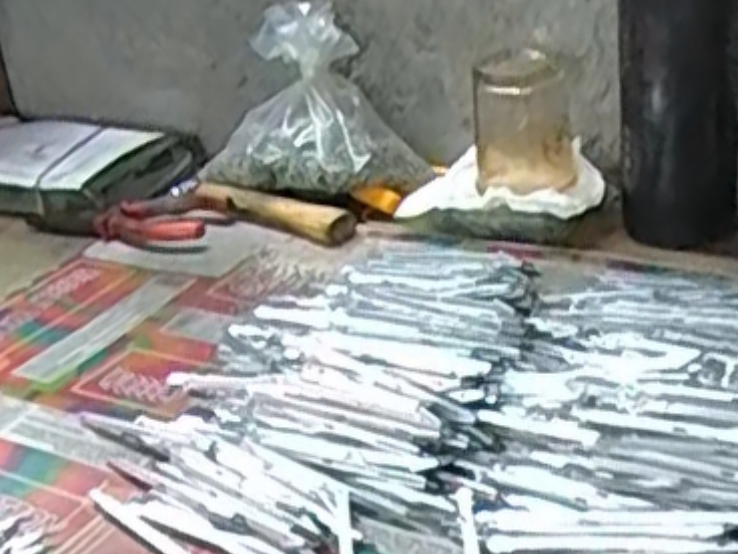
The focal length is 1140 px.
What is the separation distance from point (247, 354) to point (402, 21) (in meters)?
0.270

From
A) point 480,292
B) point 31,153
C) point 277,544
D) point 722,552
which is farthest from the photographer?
point 31,153

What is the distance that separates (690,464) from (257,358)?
22.1 cm

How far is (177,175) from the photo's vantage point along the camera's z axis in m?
0.795

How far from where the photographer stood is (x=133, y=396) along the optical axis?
22.28 inches

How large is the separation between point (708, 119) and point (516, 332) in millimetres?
190

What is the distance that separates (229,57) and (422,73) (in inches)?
5.96

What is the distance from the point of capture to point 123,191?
30.39 inches

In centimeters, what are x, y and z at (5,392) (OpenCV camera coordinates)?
(-18.4, 5.8, 57.6)

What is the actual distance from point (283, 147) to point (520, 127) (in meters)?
0.154

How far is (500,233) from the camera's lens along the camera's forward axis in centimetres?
68.6

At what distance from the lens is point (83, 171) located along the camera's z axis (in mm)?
787

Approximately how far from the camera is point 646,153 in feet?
2.109

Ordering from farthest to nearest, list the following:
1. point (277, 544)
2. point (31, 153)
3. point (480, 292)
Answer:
point (31, 153) → point (480, 292) → point (277, 544)

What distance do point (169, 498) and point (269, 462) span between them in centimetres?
4.5

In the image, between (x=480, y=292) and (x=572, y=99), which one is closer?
(x=480, y=292)

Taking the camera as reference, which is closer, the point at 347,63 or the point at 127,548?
the point at 127,548

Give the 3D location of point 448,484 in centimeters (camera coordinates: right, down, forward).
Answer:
(3.2, 8.3, 46.0)

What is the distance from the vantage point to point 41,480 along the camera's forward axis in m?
0.507

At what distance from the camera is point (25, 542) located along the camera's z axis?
43.8 cm

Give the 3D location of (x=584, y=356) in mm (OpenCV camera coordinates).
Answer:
(93, 34, 496)

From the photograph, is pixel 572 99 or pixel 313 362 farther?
pixel 572 99

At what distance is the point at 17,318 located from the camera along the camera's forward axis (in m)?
0.663
